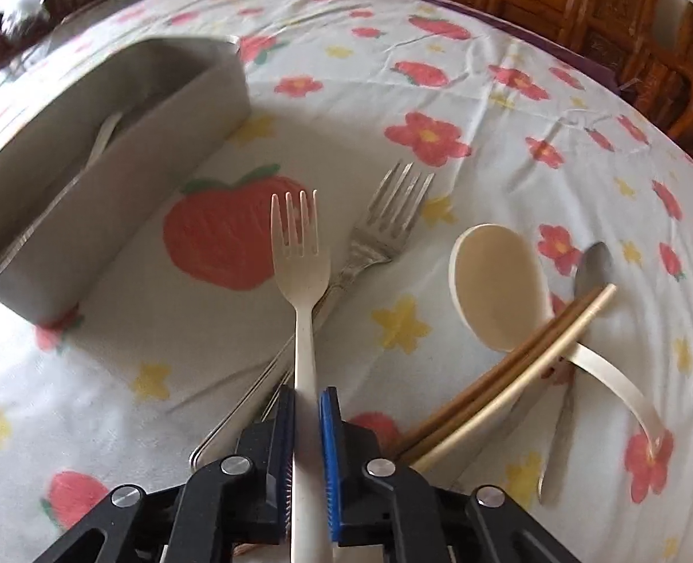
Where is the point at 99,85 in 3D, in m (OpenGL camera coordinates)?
(-0.180, 0.158, -0.190)

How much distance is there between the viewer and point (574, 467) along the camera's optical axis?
0.125 m

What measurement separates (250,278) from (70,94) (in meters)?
0.204

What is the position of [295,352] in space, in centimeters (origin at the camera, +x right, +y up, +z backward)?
(-1.9, -2.7, -13.3)

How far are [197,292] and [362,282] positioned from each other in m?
0.077

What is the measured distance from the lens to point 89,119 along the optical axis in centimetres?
19.7

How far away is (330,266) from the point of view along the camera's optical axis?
0.160 metres

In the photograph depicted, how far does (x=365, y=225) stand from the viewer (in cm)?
17.8

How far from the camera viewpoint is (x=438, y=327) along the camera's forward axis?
0.154 meters

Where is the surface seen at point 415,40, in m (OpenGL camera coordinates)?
(0.081, 0.257, -0.309)

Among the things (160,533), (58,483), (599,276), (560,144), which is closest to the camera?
(160,533)

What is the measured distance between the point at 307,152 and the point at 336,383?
0.137 metres

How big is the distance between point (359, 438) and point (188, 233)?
135 millimetres

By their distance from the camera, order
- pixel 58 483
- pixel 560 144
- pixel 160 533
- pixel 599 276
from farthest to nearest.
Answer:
pixel 560 144 → pixel 599 276 → pixel 58 483 → pixel 160 533

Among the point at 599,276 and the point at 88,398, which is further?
the point at 599,276

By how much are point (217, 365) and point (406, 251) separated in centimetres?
10.3

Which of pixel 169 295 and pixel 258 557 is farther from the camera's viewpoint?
pixel 169 295

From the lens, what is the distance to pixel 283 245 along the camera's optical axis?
16.6 centimetres

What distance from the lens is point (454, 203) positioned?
0.191 metres

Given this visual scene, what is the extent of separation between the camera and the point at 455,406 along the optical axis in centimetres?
12.7

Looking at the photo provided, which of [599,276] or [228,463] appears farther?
[599,276]

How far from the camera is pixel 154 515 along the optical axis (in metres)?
0.057

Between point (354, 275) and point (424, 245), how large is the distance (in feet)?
0.133
